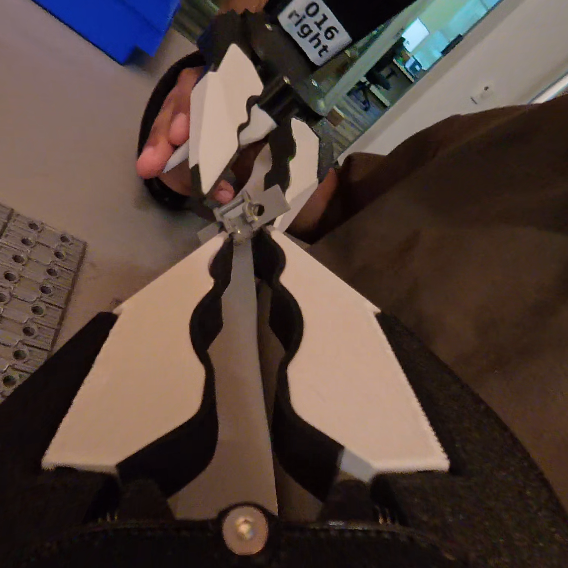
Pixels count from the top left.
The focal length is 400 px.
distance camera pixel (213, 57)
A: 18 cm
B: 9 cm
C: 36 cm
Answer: A
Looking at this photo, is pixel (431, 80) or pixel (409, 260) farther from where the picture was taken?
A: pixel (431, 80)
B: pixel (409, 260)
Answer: A
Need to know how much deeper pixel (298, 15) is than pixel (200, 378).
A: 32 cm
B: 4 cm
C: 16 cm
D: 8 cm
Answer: C
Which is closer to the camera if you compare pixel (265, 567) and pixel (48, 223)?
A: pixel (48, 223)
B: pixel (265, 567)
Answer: B
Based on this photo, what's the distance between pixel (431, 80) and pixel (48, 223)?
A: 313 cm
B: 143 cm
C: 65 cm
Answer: A
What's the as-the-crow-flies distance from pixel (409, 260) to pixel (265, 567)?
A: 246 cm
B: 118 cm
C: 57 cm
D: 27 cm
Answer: D
